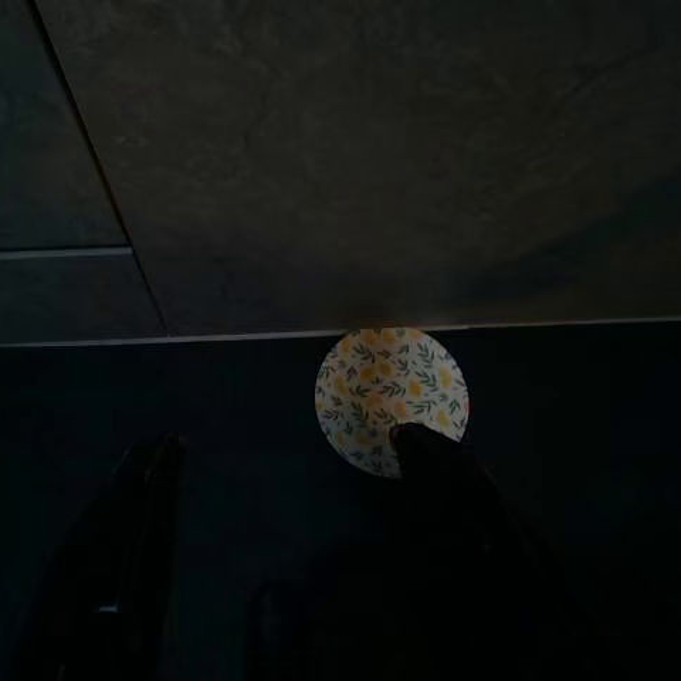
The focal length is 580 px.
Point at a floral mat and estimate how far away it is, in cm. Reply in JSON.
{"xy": [392, 399], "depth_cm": 71.1}
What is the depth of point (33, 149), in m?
0.278
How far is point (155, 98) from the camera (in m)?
0.246
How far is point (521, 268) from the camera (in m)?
0.479
